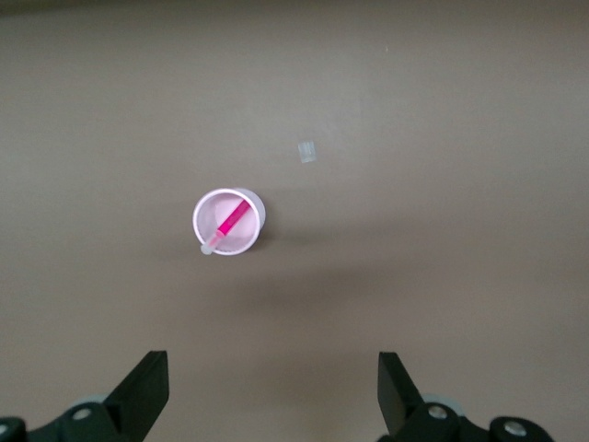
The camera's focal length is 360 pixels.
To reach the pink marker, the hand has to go left.
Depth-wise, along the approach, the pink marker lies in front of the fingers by 32cm.
